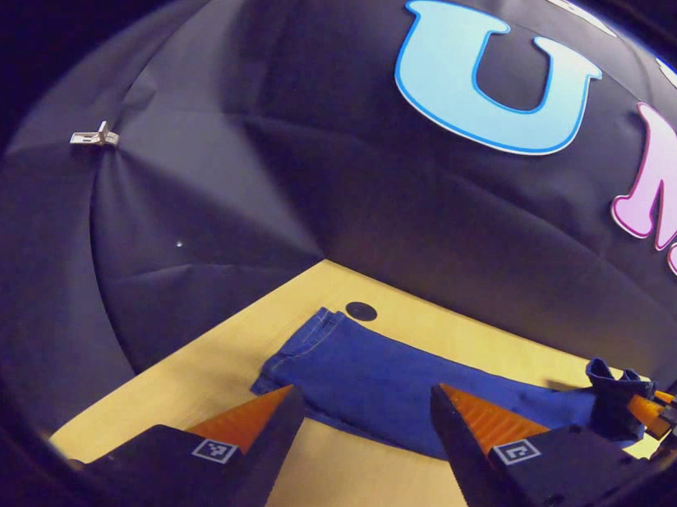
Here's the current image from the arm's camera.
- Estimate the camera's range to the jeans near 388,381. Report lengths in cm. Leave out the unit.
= 28.1
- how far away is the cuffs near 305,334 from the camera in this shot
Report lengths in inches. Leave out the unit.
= 13.6
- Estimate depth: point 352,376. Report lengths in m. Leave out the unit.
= 0.281
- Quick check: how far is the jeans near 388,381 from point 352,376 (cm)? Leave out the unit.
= 4.5
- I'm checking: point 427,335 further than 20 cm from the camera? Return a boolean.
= True
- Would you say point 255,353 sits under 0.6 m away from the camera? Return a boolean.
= True
